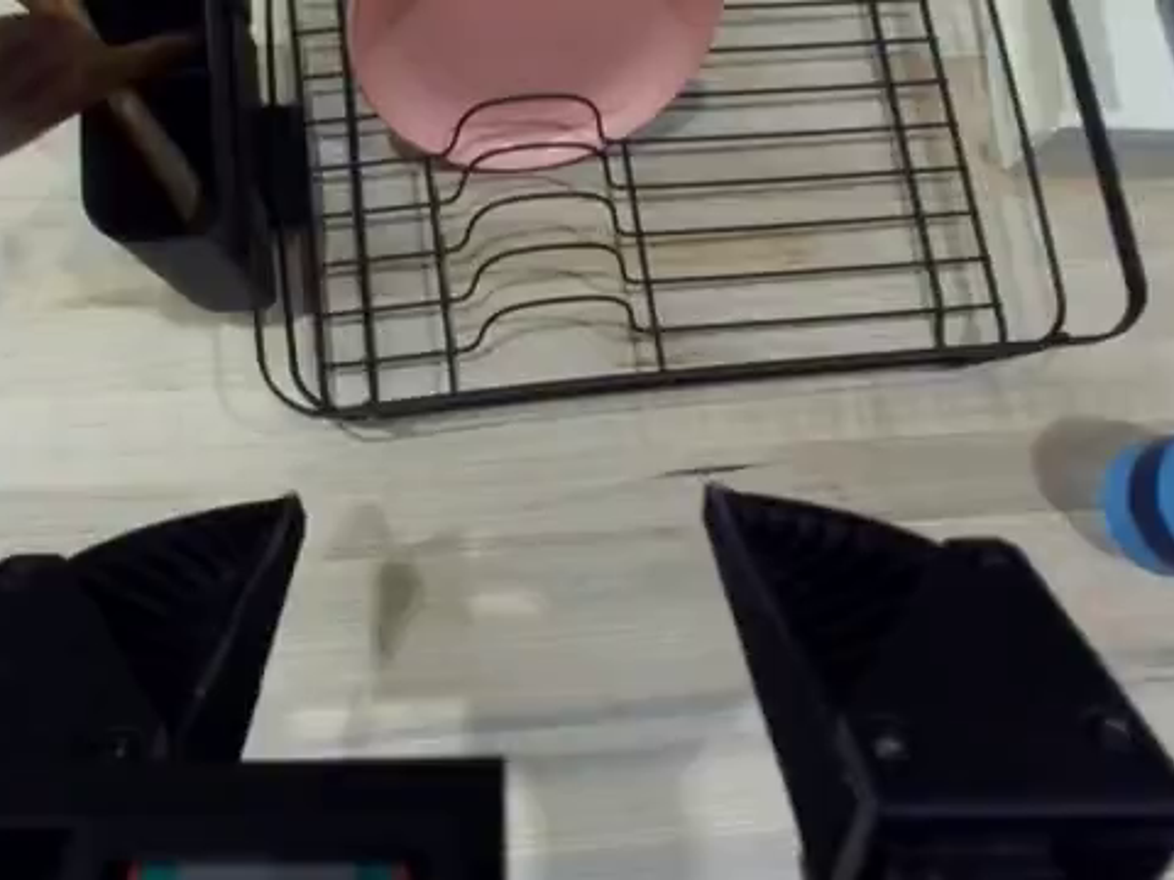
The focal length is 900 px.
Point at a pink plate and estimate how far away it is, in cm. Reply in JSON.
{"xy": [487, 74], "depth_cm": 45.1}
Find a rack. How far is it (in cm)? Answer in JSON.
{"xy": [808, 233], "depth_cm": 50.5}
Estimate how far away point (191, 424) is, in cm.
45.6
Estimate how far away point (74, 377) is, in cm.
45.6
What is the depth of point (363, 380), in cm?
46.8
